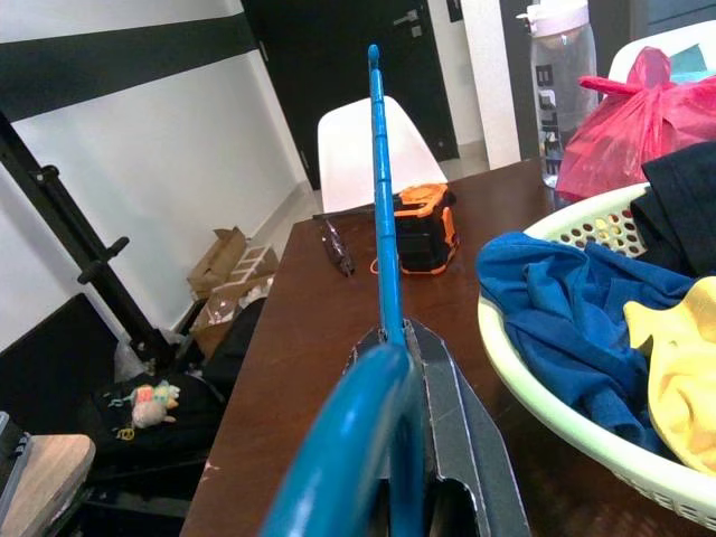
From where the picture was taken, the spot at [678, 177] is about 324 mm away.
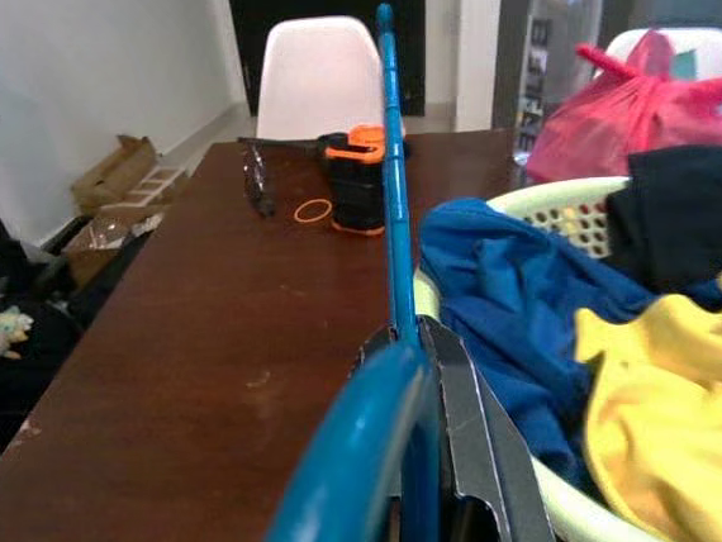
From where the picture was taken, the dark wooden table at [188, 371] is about 350 mm away.
